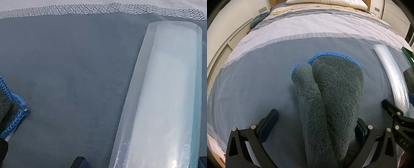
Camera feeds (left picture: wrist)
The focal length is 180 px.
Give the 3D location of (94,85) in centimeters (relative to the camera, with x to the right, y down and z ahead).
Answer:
(-0.9, 0.2, 19.1)

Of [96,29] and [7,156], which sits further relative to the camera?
[96,29]

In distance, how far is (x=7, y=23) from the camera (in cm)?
31.3

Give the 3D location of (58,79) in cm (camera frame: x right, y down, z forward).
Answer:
(-5.0, -0.6, 20.4)

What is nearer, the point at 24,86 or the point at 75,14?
the point at 24,86

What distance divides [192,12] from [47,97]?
251 millimetres

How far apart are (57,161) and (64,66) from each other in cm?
11.0

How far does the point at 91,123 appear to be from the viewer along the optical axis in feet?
0.544

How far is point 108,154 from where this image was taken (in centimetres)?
14.5

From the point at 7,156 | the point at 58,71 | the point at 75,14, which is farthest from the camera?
the point at 75,14

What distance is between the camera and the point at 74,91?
0.191 metres

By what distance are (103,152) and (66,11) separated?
0.803 ft

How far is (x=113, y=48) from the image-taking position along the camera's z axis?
222 mm

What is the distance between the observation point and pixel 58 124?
170 millimetres

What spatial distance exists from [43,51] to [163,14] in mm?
181

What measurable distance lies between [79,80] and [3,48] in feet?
0.538

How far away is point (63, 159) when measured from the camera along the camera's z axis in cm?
14.8

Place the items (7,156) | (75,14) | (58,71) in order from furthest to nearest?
(75,14)
(58,71)
(7,156)

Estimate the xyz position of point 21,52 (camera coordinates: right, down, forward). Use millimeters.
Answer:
(-119, -48, 247)

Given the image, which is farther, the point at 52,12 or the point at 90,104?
the point at 52,12

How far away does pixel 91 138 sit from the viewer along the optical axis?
15.7 centimetres

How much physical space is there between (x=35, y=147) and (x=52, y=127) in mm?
26

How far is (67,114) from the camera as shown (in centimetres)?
17.6
